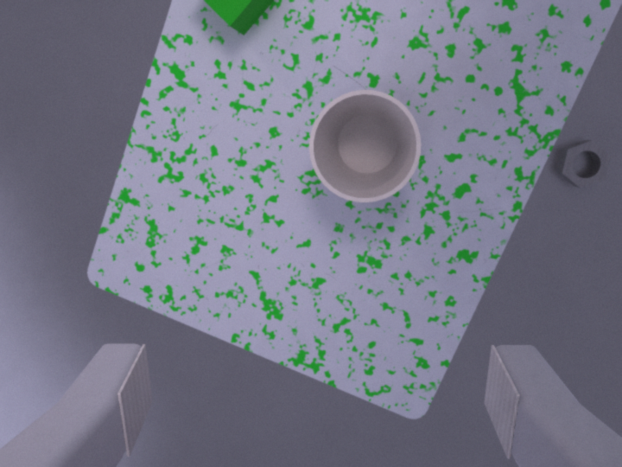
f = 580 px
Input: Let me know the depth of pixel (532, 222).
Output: Approximately 47.7 cm
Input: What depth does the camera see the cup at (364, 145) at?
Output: Approximately 47.8 cm
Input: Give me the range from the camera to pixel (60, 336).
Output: Approximately 54.8 cm
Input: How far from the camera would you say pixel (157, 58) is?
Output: Approximately 49.0 cm
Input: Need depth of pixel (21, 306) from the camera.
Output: Approximately 54.7 cm
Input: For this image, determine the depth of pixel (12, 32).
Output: Approximately 50.1 cm
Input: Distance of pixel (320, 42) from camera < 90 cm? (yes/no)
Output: Yes
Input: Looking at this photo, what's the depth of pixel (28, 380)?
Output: Approximately 56.0 cm
